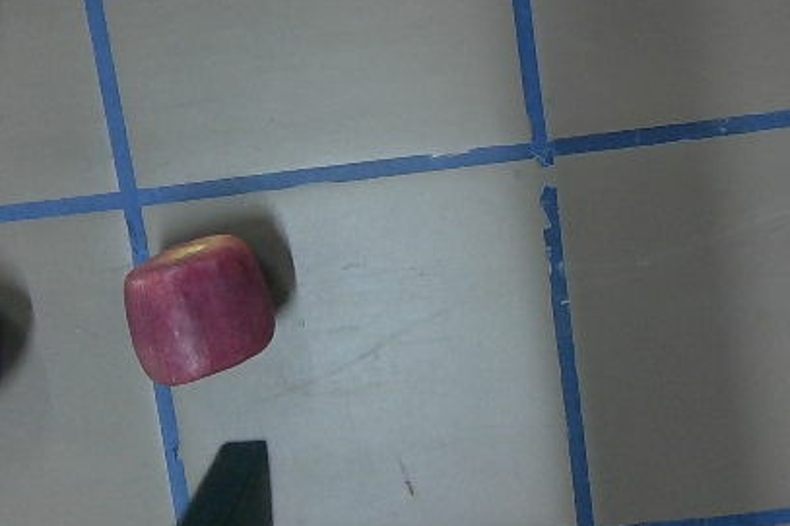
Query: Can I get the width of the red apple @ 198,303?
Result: I'd say 0.072 meters.
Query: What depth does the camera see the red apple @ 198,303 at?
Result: 0.460 meters from the camera.
